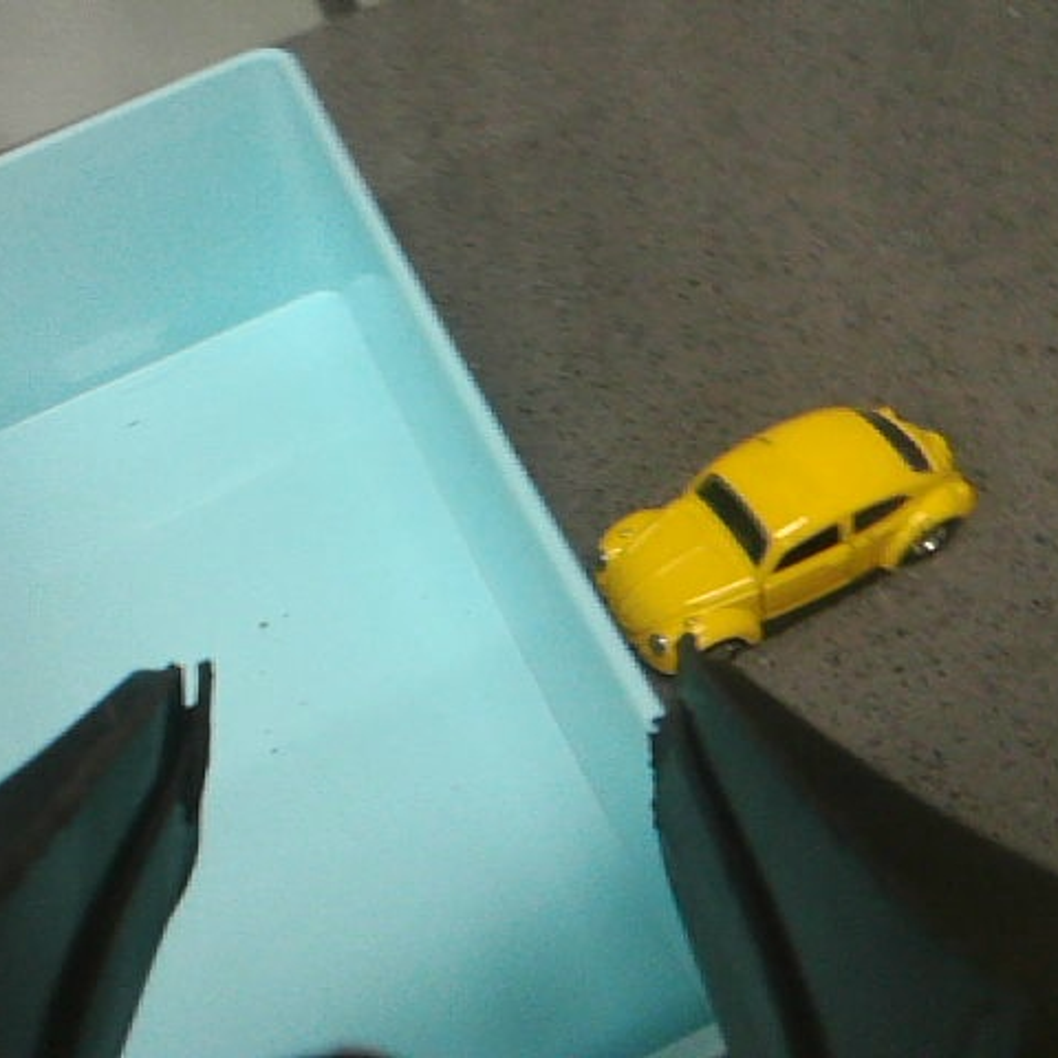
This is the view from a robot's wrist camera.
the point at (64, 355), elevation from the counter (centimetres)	2
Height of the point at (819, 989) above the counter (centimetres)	20
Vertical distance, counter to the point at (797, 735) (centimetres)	19
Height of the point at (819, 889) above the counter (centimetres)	20
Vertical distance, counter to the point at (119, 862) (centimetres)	20
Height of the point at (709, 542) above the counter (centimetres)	3
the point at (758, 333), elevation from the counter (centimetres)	0
